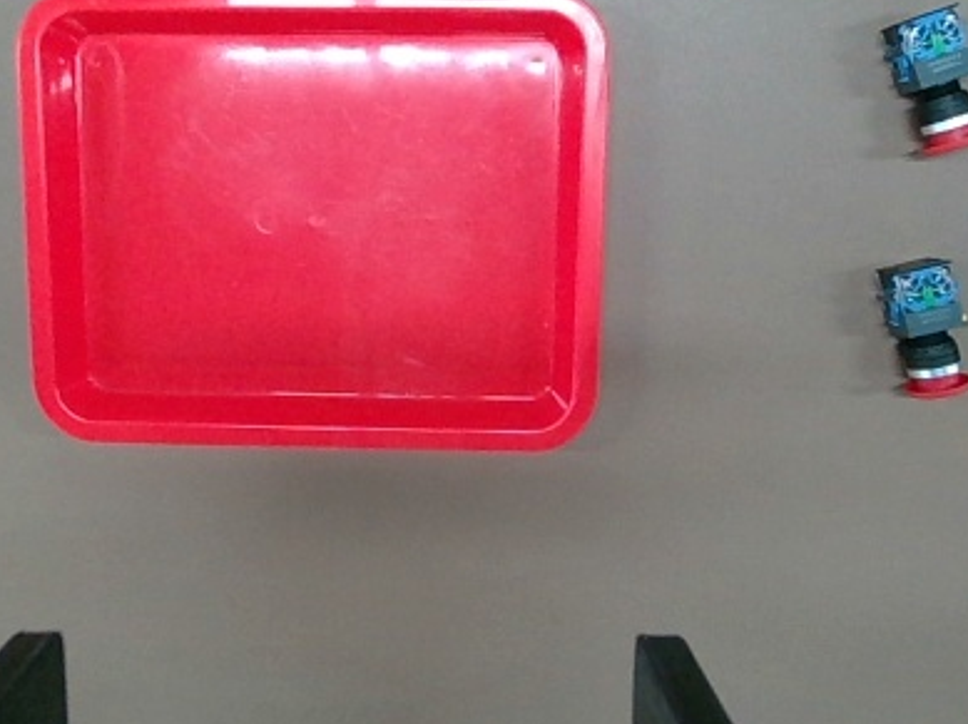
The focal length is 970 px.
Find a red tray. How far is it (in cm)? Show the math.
Location: (314, 205)
Edge pixels: (29, 215), (602, 219)
Span in pixels = √((602 - 29)² + (219 - 215)²) = 573 px
Actual span ≈ 32.7 cm
Distance = focal length × actual span / span in pixels = 970 × 32.7 / 573 = 55.4 cm
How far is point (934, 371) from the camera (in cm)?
56.0
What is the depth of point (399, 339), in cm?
58.7
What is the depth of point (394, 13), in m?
0.54
